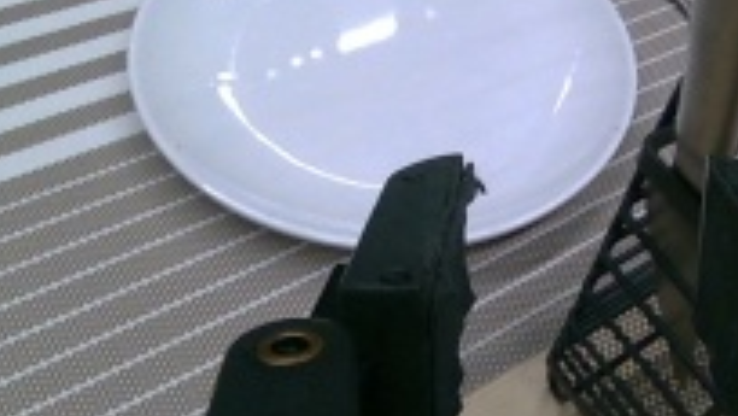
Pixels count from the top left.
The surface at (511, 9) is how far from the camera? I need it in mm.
351 mm
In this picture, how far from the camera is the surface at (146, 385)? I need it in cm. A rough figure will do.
26 cm
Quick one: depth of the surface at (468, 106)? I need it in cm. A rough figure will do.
32 cm
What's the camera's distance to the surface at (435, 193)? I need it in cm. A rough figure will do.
9 cm
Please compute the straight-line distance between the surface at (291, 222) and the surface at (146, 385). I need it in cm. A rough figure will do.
7 cm
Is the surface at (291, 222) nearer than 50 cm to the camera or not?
Yes
